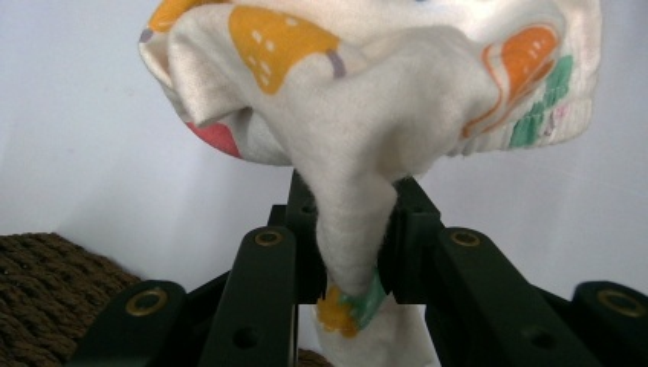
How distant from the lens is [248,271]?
0.065 m

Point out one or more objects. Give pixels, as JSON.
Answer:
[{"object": "cloth", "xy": [359, 230]}]

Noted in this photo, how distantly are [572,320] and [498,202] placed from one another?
0.473ft

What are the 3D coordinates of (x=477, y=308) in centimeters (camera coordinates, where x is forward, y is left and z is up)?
(5.6, -2.6, -2.1)

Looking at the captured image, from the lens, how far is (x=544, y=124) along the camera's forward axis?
0.290ft

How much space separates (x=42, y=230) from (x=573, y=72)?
0.316m

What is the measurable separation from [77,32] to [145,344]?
0.283 m

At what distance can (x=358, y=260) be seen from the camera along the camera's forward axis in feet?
0.237

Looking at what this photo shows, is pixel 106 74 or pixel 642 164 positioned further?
pixel 106 74

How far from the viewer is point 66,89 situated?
0.794 ft

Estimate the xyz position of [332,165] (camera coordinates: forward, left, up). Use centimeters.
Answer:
(6.2, -0.2, 0.3)

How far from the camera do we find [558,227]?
0.615ft

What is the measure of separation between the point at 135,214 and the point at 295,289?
20.6 cm

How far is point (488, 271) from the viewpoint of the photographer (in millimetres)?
65

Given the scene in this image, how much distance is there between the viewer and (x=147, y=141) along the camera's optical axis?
0.754 ft

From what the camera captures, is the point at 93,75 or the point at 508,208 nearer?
the point at 508,208

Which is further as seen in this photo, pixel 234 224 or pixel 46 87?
pixel 46 87

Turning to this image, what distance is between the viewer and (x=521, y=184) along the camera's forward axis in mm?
192
